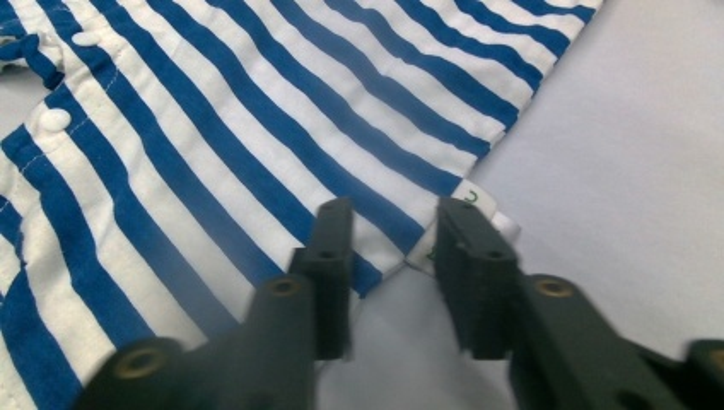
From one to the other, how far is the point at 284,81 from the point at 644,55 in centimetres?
13.6

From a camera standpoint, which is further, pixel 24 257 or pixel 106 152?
pixel 106 152

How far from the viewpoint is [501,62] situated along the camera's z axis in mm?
126

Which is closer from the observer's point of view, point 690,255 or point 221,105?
point 690,255

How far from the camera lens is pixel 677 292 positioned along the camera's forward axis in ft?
0.343

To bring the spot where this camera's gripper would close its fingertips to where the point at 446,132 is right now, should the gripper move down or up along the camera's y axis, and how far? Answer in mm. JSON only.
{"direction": "up", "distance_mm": 29}

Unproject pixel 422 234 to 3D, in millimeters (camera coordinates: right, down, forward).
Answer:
(16, 8, 98)

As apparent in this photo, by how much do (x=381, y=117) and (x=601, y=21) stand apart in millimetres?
100

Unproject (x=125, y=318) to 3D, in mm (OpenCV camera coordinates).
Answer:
(-62, 30, 97)

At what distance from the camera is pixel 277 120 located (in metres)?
0.132

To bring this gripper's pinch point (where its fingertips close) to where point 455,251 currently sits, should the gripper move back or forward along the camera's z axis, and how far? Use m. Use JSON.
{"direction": "back", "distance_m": 0.033}

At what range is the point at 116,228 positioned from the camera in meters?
0.115

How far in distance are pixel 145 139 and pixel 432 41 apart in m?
0.113

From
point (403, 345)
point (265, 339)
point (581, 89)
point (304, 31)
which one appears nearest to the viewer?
point (265, 339)

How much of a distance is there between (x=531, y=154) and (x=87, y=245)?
0.144 metres

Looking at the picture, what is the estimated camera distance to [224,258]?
10.3 cm

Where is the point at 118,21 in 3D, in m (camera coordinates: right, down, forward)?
(-0.117, -0.088, 0.177)

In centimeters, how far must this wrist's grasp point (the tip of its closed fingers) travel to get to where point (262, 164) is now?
4.7

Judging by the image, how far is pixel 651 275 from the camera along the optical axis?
0.351 ft

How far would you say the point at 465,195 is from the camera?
0.100 m

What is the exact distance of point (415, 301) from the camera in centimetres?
11.1

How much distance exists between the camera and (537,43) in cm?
13.5

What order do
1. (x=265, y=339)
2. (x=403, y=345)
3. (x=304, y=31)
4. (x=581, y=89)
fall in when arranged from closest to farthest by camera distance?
(x=265, y=339) → (x=403, y=345) → (x=581, y=89) → (x=304, y=31)

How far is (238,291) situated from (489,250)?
6.5 cm

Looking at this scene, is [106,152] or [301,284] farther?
[106,152]

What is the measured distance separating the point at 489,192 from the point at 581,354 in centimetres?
6.7

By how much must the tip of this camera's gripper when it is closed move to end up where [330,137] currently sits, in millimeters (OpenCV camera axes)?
(-19, -29, 11)
